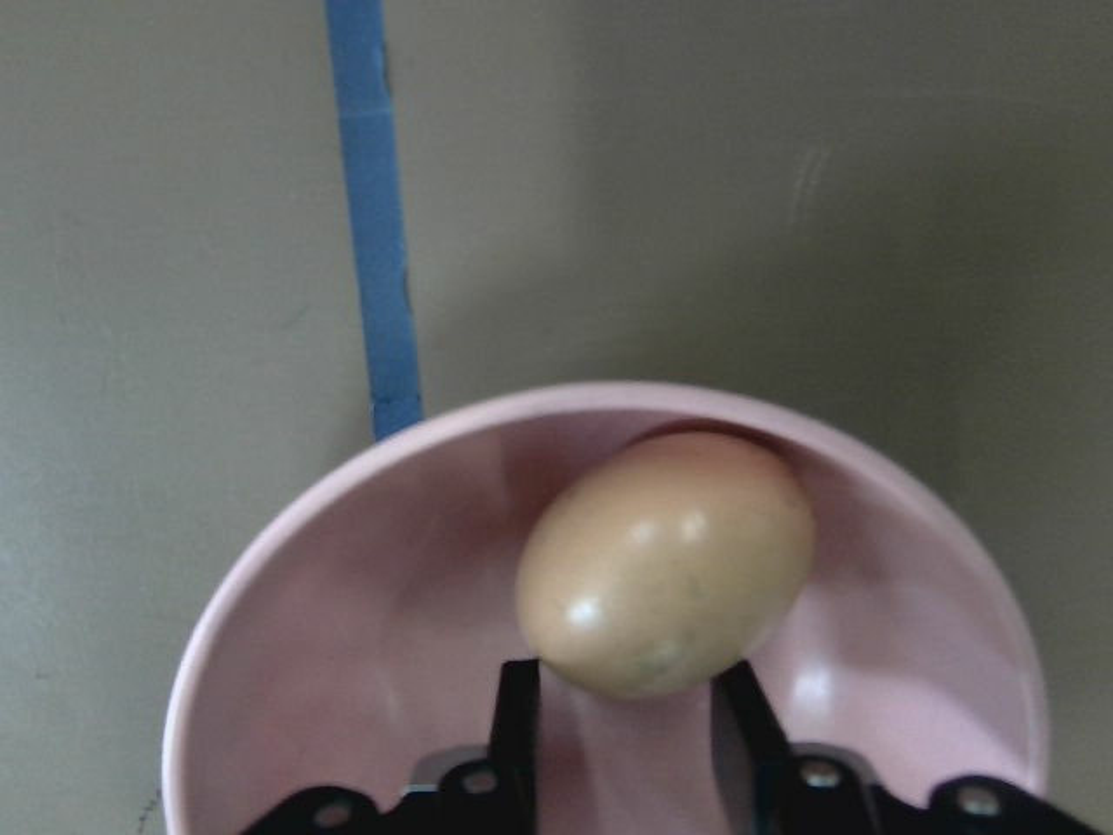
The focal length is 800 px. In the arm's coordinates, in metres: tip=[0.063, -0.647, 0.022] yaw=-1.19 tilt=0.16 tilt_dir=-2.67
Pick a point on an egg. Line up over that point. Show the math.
Egg: pixel (670, 557)
Spot straight below the gripper: (615, 654)
Gap right in the image ≈ 0.006 m
Gap up in the image ≈ 0.040 m
Image right, in the arm's axes = (cos(yaw), sin(yaw)) = (cos(-1.19), sin(-1.19)) = (0.372, -0.928)
Image up, in the arm's axes = (-sin(yaw), cos(yaw)) = (0.928, 0.372)
Move = gap right · image right + gap up · image up = 0.006 · (0.372, -0.928) + 0.040 · (0.928, 0.372) = (0.039, 0.009) m
New position = tip + move = (0.063, -0.647) + (0.039, 0.009) = (0.102, -0.638) m
Length of the move = √(0.039² + 0.009²) = 0.040 m
Lined up already (within 0.02 m)? 0.040 ≥ 0.02, so no
